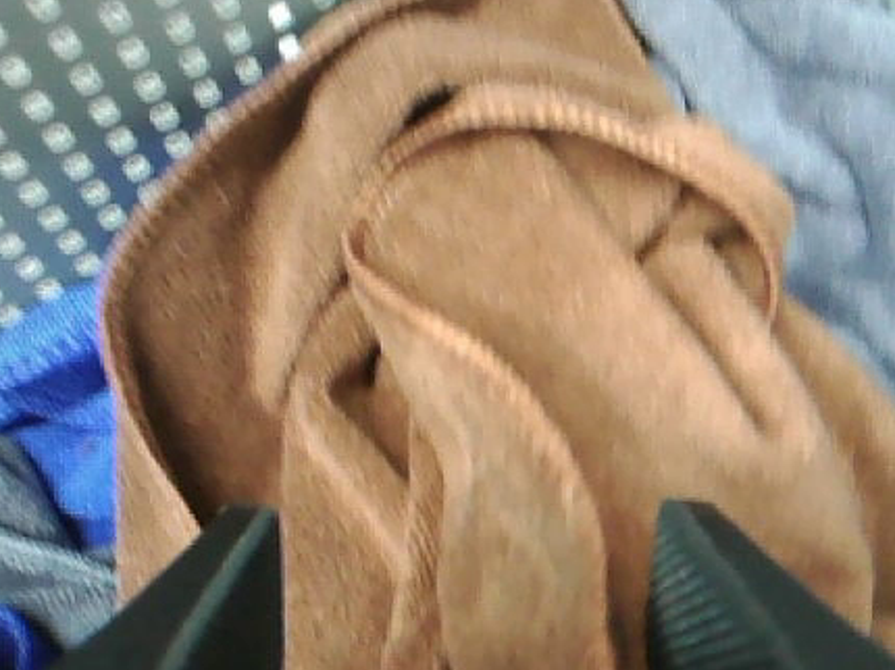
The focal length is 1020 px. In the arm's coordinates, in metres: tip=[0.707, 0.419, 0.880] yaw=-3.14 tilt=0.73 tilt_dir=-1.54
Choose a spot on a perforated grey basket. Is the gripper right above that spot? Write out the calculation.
Perforated grey basket: at (30, 26)
Going straight down, the gripper lands at: (460, 605)
Gap right in the picture ≈ -0.076 m
Gap up in the picture ≈ 0.097 m
Picture right, in the arm's axes = (cos(yaw), sin(yaw)) = (cos(-3.14), sin(-3.14)) = (-1.000, -0.002)
Picture up, in the arm's axes = (-sin(yaw), cos(yaw)) = (0.002, -1.000)
Move = gap right · picture right + gap up · picture up = -0.076 · (-1.000, -0.002) + 0.097 · (0.002, -1.000) = (0.076, -0.097) m
Target = tip + move = (0.707, 0.419) + (0.076, -0.097) = (0.783, 0.322) m
Length of the move = √(0.076² + (-0.097)²) = 0.123 m
Lined up (within 0.02 m)? 0.123 ≥ 0.02, so no
